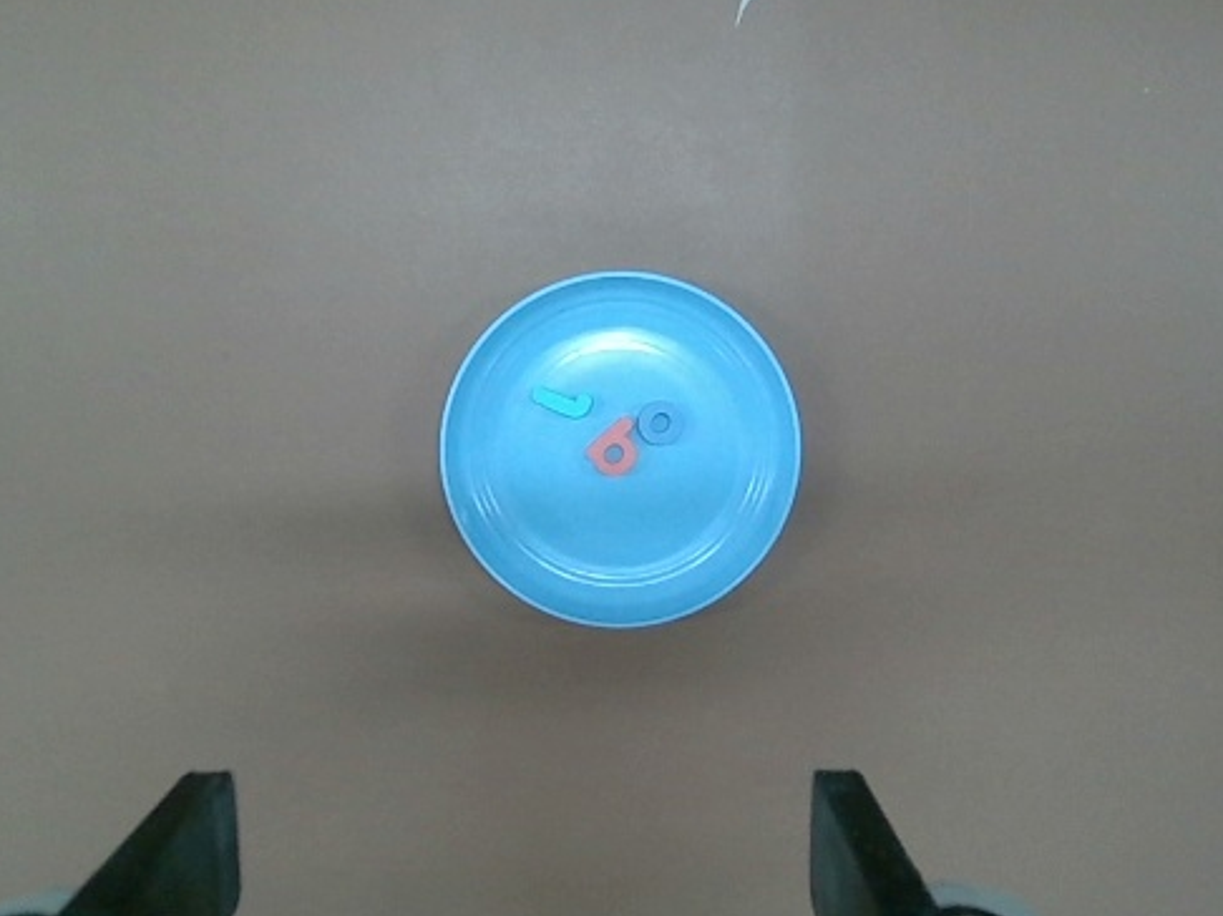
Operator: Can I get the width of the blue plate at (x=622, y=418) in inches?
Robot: 7.8
